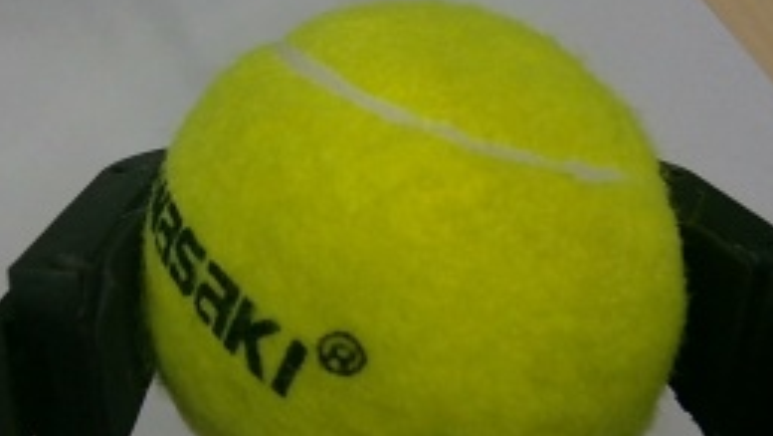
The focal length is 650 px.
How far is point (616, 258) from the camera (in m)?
0.064
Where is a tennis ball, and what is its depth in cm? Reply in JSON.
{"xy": [413, 279], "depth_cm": 6.0}
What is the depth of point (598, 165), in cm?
6.7
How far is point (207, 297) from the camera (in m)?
0.068
